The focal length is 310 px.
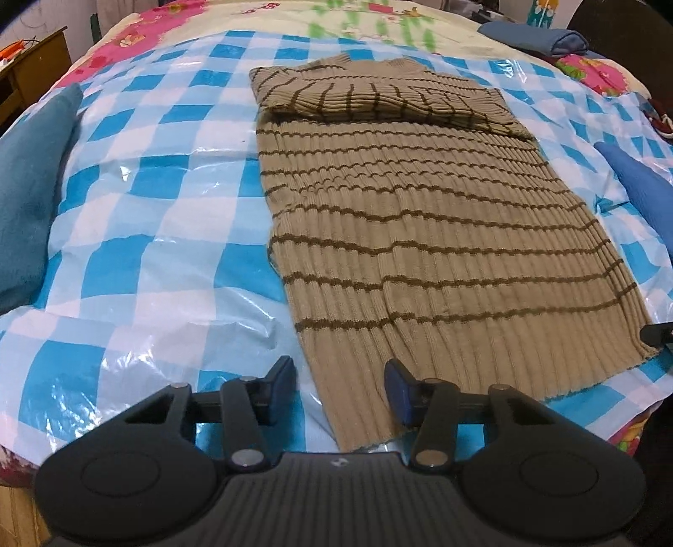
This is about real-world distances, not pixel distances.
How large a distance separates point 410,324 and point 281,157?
0.634ft

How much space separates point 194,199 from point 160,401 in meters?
0.205

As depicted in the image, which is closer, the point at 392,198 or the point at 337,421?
the point at 337,421

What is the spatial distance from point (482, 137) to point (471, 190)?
0.442 feet

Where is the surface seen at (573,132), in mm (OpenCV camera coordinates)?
(425, -293, 398)

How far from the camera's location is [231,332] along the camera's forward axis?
0.536 ft

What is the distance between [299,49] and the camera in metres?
0.426

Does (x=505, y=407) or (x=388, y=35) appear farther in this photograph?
(x=388, y=35)

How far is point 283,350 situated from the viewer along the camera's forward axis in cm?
16.3

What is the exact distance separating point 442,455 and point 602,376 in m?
0.204

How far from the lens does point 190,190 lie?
24.5 centimetres

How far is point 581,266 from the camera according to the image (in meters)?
0.224

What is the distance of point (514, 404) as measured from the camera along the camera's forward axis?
83 millimetres

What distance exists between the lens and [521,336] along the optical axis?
18.8 cm

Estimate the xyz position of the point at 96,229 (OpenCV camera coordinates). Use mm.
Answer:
(-209, -55, 205)

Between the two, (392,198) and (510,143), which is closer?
(392,198)

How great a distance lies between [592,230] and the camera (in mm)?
247

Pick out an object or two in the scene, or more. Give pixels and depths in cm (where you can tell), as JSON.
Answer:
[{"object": "folded blue garment", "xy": [539, 38]}, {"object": "blue-and-white checked plastic sheet", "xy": [168, 211], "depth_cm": 22.4}, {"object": "teal pillow", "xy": [30, 202]}, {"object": "tan ribbed sweater", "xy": [420, 235], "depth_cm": 21.0}, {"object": "blue cloth", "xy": [644, 189]}]
